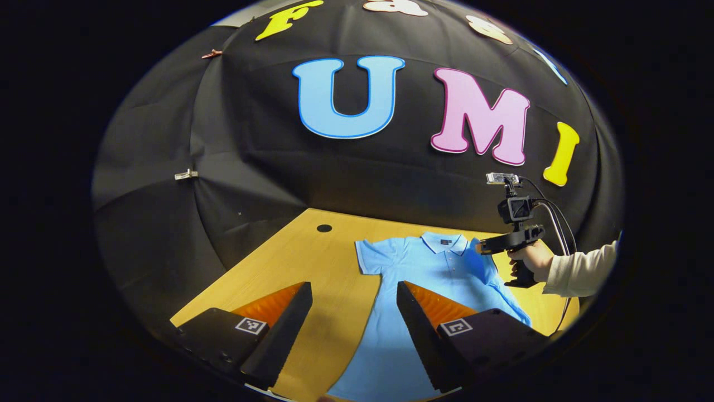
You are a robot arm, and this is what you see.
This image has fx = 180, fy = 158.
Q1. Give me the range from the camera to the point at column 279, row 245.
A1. 46.3 centimeters

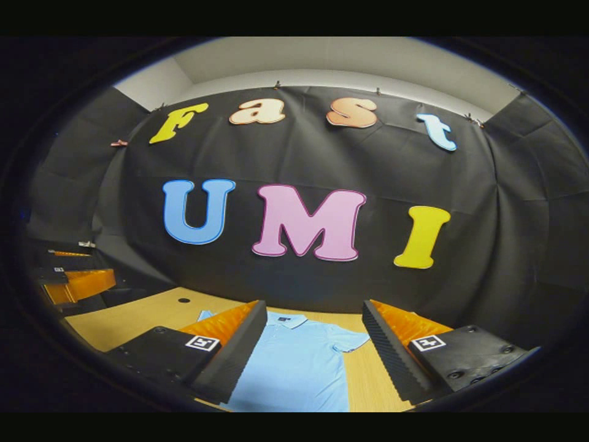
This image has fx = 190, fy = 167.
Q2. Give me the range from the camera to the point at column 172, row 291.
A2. 69.1 centimeters

